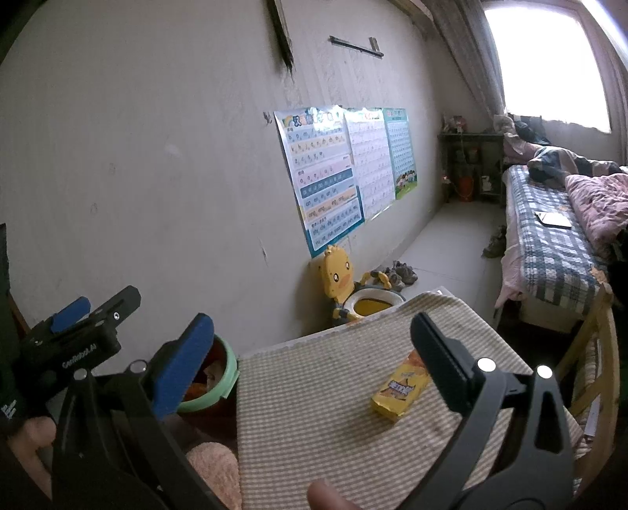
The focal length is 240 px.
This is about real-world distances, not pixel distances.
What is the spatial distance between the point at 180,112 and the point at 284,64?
0.455 metres

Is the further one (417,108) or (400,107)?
(417,108)

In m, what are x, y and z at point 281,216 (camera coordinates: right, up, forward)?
(-0.112, 0.107, 0.838)

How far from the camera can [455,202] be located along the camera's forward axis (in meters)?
2.135

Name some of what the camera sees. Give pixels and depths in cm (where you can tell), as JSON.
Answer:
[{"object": "yellow snack packet", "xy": [400, 388], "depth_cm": 32.2}, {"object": "yellow duck potty", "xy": [353, 294], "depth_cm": 106.5}, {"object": "striped cloth", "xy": [322, 412], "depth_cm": 34.7}, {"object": "bed", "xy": [549, 243]}]

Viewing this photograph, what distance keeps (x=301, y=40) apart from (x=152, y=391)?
1.148 metres

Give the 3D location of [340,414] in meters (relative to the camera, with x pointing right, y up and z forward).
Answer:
(0.046, -0.285, 0.335)

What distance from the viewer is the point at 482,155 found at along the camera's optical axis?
1901 mm

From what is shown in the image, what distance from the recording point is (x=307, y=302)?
998 mm

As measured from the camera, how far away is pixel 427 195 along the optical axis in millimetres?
1830

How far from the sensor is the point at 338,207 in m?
1.046

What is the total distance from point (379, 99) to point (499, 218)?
145.7 centimetres

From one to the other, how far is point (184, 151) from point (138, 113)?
18.4 cm

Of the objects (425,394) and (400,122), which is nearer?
(425,394)

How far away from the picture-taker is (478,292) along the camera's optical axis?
1044 mm

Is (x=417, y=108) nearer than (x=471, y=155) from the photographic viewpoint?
Yes

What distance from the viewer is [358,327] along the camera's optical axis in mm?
519

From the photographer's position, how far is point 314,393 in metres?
0.389
